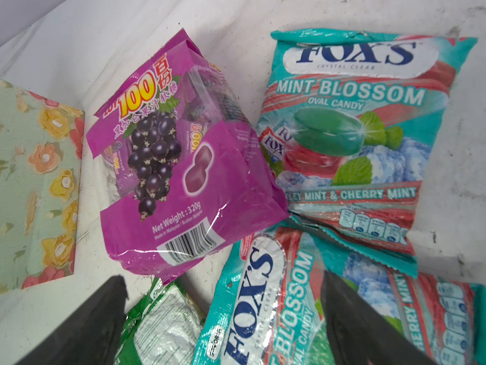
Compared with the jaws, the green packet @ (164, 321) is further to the left in the image.
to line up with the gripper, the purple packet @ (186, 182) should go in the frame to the right.
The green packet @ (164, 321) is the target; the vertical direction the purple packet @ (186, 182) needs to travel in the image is down.
